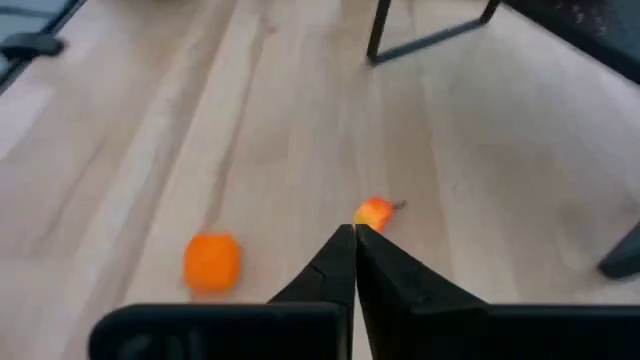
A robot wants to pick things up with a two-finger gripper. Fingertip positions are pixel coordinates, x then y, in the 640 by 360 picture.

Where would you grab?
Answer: [[174, 268], [258, 269]]

